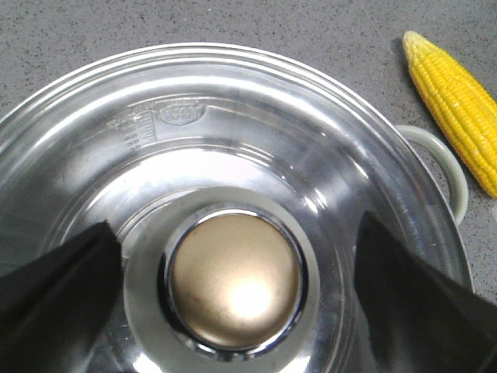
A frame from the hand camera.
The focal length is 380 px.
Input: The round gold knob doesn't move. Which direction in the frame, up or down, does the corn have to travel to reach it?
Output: Down.
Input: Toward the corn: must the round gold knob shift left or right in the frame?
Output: Right.
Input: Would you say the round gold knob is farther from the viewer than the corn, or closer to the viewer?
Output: Closer.
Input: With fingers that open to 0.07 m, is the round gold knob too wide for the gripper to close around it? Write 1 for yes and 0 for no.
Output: 0
